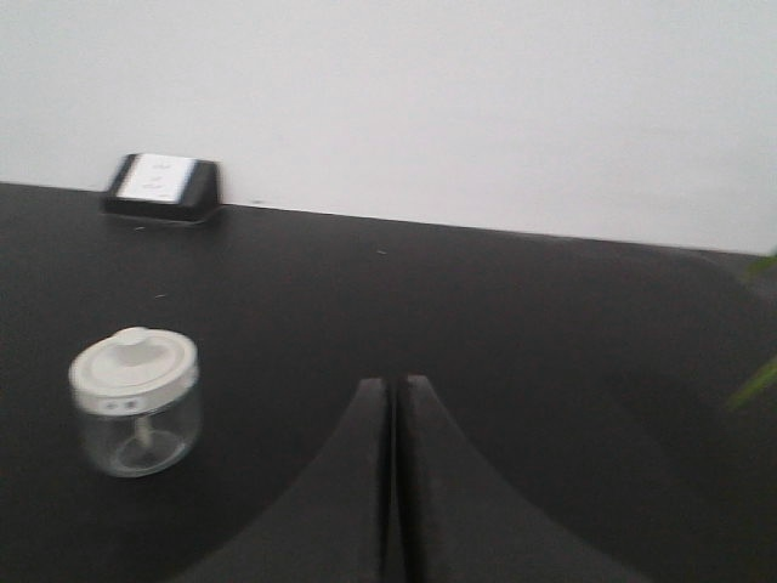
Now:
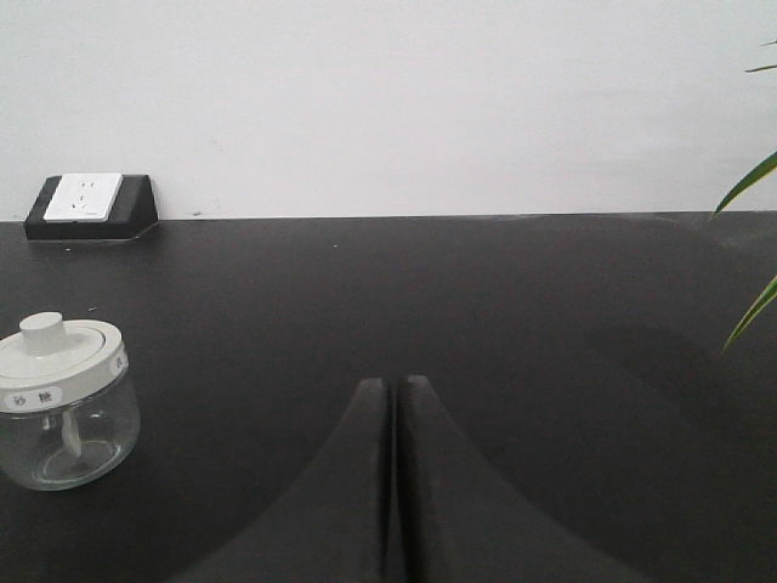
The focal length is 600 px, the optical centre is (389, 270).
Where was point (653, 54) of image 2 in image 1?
[715, 97]
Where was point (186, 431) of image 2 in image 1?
[238, 432]
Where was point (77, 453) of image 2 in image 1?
[147, 447]
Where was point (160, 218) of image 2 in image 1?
[225, 202]
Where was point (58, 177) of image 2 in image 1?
[136, 156]
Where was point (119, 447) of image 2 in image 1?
[183, 444]
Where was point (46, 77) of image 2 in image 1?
[132, 62]
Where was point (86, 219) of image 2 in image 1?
[160, 200]
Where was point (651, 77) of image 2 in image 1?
[709, 119]
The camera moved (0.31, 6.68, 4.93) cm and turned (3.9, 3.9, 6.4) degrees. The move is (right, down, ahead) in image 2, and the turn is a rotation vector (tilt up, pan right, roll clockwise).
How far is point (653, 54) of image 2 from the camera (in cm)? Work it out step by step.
Same point in image 1: (715, 97)
Lens distortion: small
Corrected for the turn = (715, 97) rotated by (-3.9, -3.9, -6.4) degrees = (641, 114)
Disparity in y = 114 - 54 = 60 px
Pixels from centre = 114 - 270 = -156 px
Depth = (focal length * move down - pixels from centre * move ahead) / disparity = (600 * 6.68 - (-156) * 4.93) / 60 = (4008 - (-769.08)) / 60 = 4777.08 / 60 = 79.6 cm
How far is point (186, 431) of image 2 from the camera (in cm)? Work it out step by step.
Same point in image 1: (238, 432)
Lens distortion: small
Corrected for the turn = (238, 432) rotated by (-3.9, -3.9, -6.4) degrees = (212, 499)
Disparity in y = 499 - 431 = 68 px
Pixels from centre = 499 - 270 = 229 px
Depth = (focal length * move down - pixels from centre * move ahead) / disparity = (600 * 6.68 - 229 * 4.93) / 68 = (4008 - 1128.97) / 68 = 2879.03 / 68 = 42.3 cm
